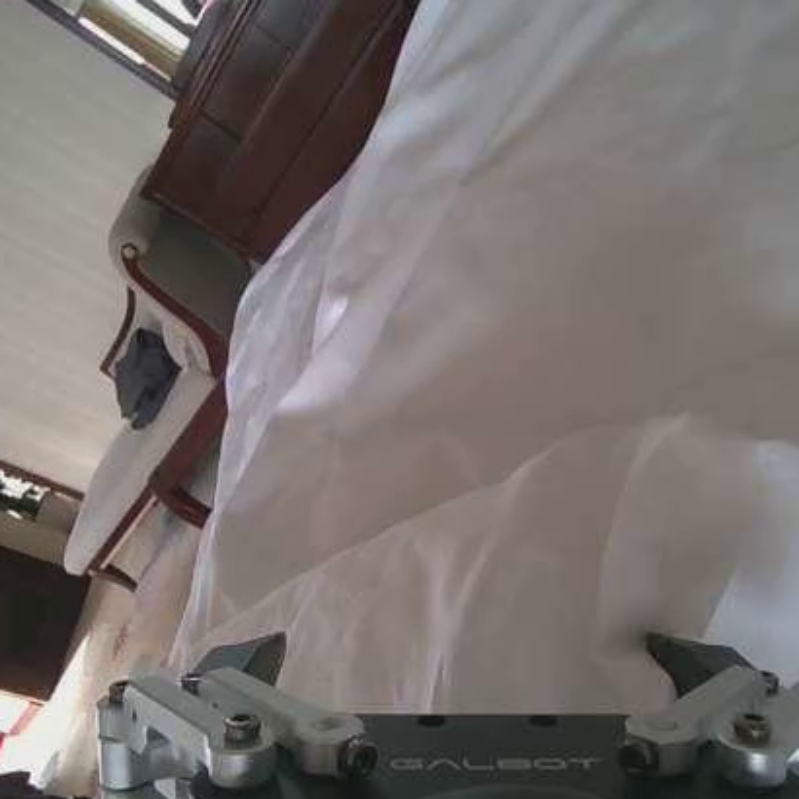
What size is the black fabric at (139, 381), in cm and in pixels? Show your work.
Physical span ≈ 40.6 cm
Edges: (122, 415), (163, 339)
Apparent span = √((163 − 122)² + (415 − 339)²) = 86 px
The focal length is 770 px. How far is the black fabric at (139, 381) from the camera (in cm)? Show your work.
Distance from the camera = focal length × physical span ÷ apparent span = 770 × 40.6 ÷ 86 = 363.5 cm
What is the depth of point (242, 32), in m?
2.53
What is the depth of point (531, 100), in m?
0.47
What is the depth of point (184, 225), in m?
3.14
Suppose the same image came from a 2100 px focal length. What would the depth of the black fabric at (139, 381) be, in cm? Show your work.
Distance from the camera = focal length × physical span ÷ apparent span = 2100 × 40.6 ÷ 86 = 991.4 cm
